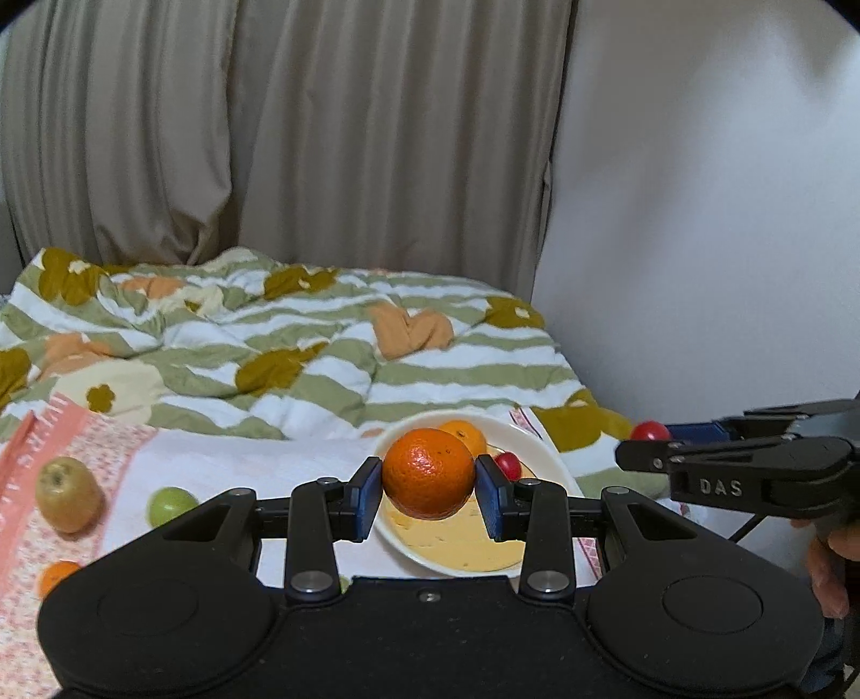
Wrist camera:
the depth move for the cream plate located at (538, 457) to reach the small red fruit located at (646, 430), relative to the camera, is closer
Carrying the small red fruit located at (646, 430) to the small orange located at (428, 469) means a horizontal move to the left in the frame.
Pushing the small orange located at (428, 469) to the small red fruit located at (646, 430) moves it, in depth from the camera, farther
